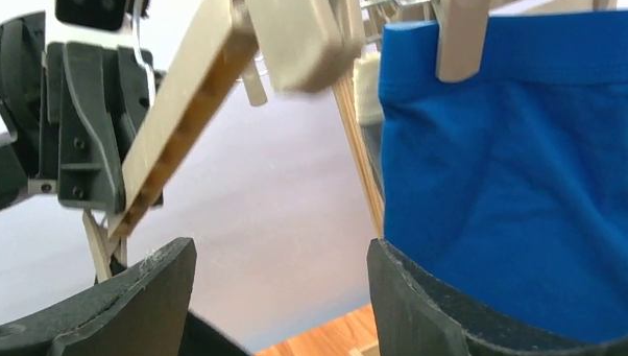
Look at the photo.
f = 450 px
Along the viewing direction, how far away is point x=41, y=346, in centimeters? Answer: about 6.2 cm
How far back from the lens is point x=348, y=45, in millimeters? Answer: about 82 mm
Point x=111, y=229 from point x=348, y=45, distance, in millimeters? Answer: about 193 mm
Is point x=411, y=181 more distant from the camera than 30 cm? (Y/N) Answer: N
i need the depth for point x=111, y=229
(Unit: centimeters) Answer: about 23.0 cm
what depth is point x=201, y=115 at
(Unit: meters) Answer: about 0.147 m
